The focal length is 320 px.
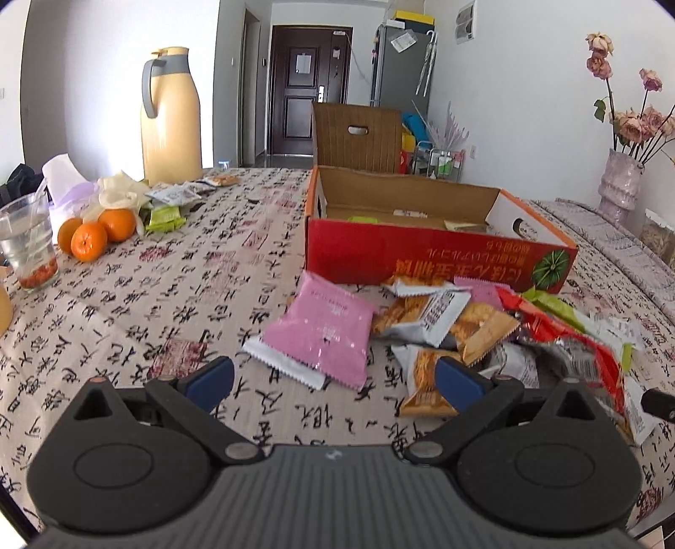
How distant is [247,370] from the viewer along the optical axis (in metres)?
0.217

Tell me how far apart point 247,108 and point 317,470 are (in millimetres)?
4183

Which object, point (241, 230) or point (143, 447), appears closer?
point (143, 447)

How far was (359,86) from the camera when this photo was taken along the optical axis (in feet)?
13.295

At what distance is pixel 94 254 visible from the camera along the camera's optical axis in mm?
314

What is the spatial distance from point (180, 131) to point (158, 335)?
1.654 ft

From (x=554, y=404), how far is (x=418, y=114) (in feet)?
10.647

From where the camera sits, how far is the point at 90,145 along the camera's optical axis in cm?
230.9

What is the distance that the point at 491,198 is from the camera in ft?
1.630

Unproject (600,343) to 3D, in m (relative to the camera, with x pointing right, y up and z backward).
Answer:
(0.265, -0.062, -0.227)

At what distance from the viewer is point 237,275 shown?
323 mm

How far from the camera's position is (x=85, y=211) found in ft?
1.094

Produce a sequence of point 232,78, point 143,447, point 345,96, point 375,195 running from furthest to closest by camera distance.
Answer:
point 345,96 > point 232,78 > point 375,195 > point 143,447

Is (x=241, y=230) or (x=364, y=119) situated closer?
(x=241, y=230)

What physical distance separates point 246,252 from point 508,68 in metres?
1.819

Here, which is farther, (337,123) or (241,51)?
(241,51)

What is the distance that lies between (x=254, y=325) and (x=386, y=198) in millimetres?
335

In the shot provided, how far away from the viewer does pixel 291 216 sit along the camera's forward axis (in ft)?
1.541

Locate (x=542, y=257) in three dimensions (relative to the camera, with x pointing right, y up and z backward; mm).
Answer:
(237, 28, -304)

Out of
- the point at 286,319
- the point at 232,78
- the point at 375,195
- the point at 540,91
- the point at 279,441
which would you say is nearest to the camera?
the point at 279,441

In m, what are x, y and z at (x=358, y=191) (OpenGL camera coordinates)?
(0.038, 0.145, -0.494)

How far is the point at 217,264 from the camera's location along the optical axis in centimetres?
33.7

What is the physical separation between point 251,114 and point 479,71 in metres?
2.862
